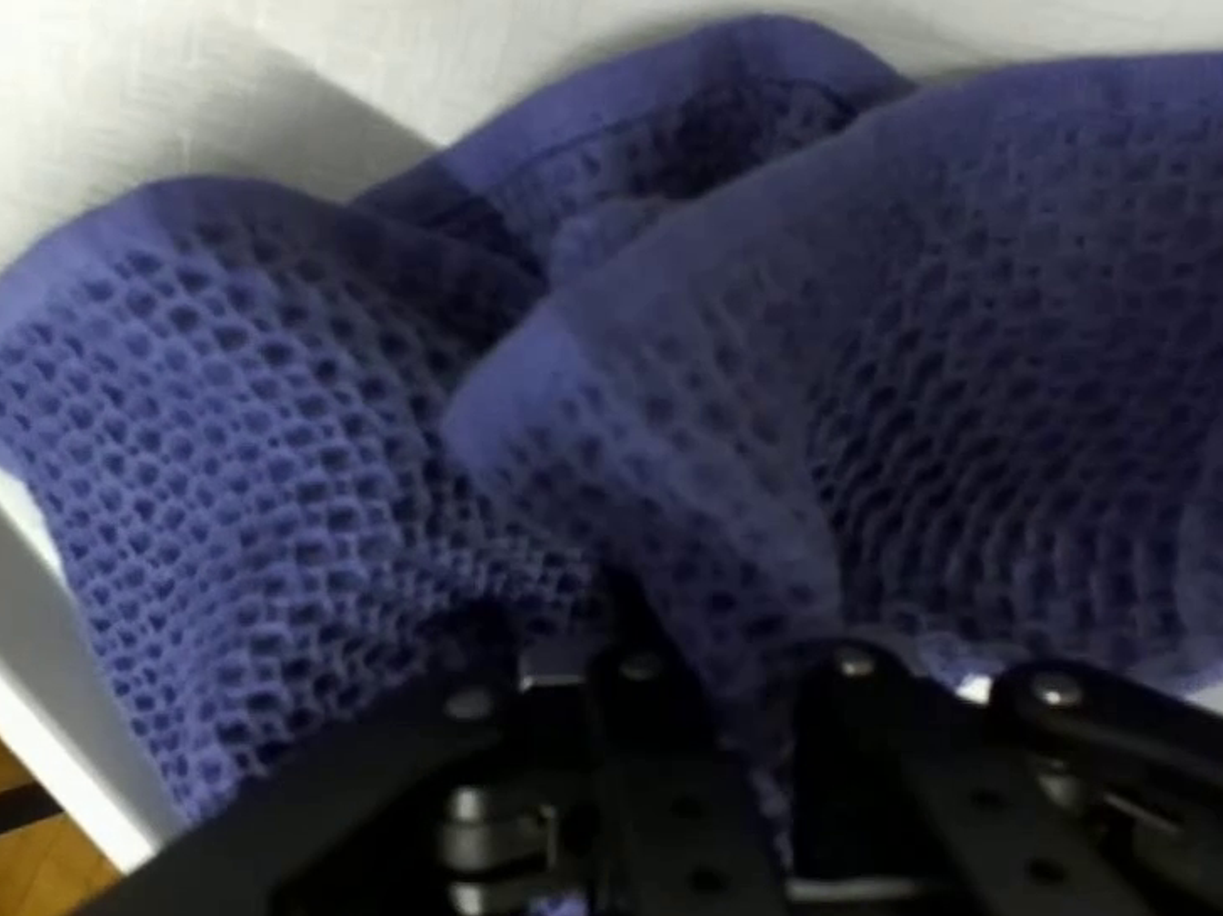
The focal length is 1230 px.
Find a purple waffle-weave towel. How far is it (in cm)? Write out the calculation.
Position in the image: (993, 366)
Endpoints: (699, 32), (788, 665)
Size in the image = √((788 - 699)² + (665 - 32)²) = 639 px
Physical size ≈ 7.6 cm
Distance from the camera = focal length · physical size / size in the image = 1230 · 7.6 / 639 = 14.6 cm
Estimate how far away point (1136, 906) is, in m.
0.083
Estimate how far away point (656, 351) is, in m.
0.131
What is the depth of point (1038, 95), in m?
0.142
